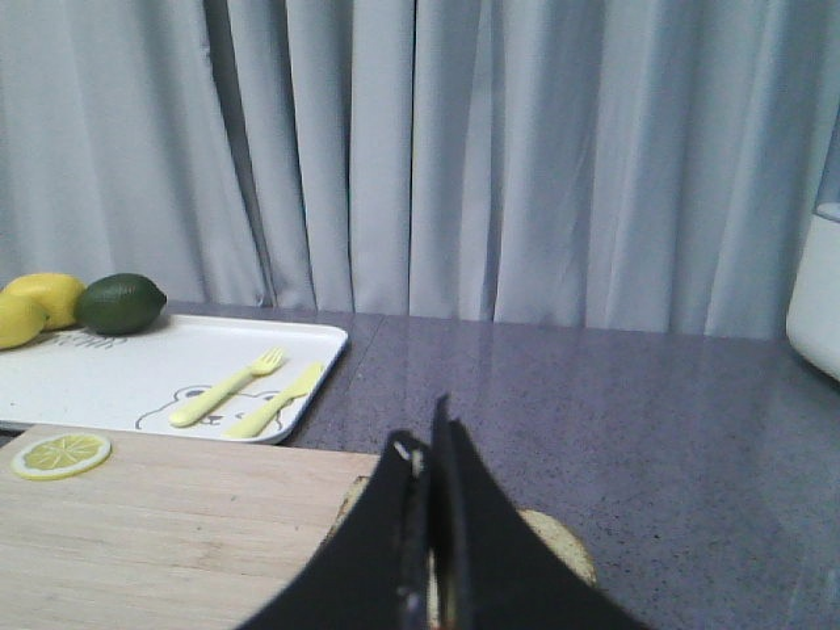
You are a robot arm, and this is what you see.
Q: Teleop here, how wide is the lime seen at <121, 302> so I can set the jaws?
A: Around 7.5 cm across.
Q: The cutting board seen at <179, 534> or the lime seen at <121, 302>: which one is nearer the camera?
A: The cutting board is nearer.
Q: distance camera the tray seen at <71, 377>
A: Roughly 59.2 cm from the viewpoint.
